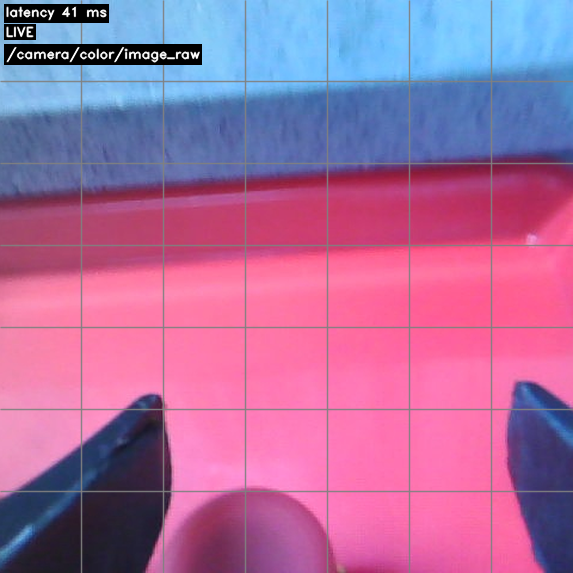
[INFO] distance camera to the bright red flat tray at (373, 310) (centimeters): 25.4
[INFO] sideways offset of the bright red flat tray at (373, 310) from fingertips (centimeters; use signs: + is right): 1.3
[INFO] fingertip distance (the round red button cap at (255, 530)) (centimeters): 3.2
